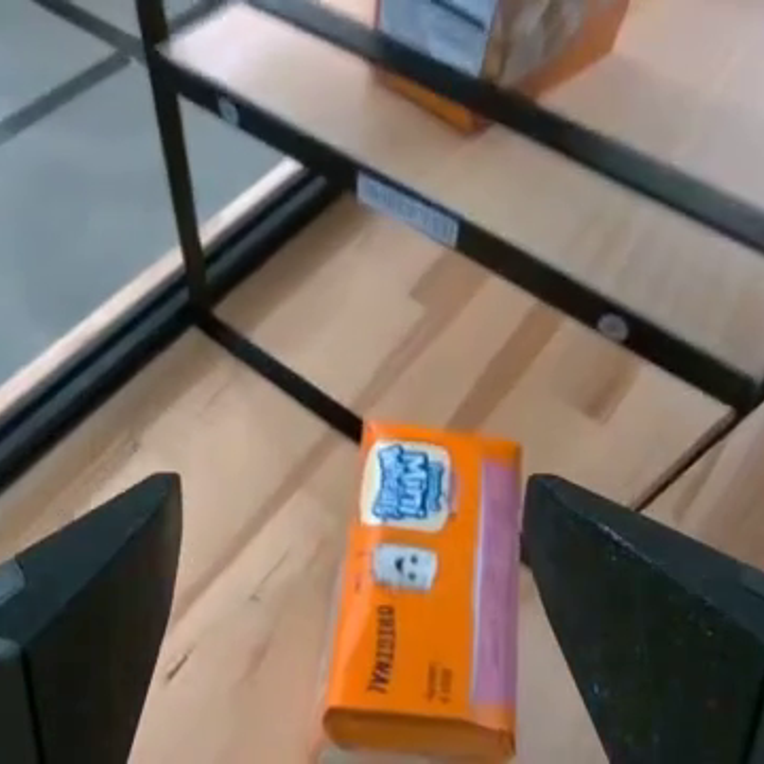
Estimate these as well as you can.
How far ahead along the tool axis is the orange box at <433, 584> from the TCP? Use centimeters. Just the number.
2.9

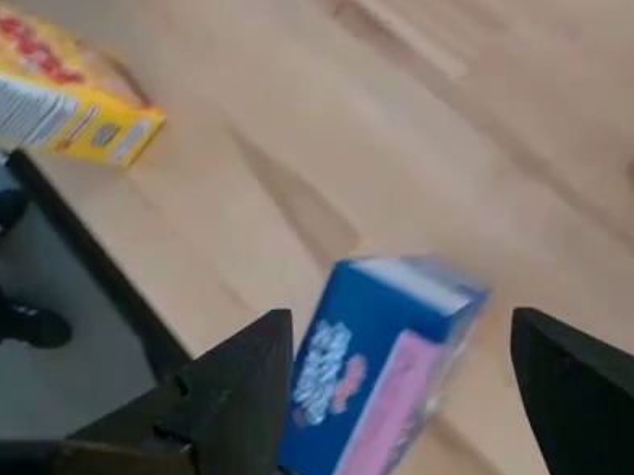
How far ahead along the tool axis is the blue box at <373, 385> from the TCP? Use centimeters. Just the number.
4.2

